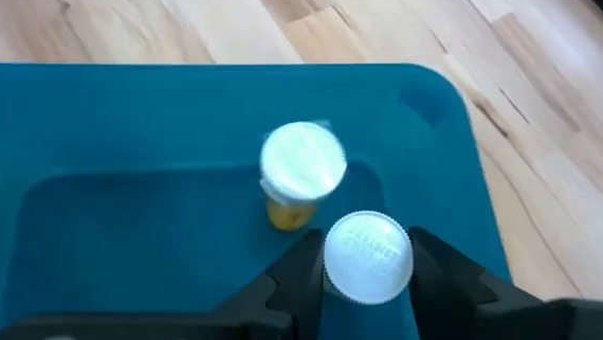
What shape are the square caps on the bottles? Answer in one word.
Round
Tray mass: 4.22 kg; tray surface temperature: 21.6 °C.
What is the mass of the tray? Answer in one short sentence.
The tray has a mass of 4.22 kg.
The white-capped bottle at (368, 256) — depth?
Approx. 9.7 cm.
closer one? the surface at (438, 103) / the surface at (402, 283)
The surface at (402, 283).
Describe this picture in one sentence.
A black gripper is around one of two white-capped bottles on a teal tray, which rests on a light wood surface.
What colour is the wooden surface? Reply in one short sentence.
The wooden surface is light tan.
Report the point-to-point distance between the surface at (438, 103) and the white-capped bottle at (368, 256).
Approx. 6.4 cm.
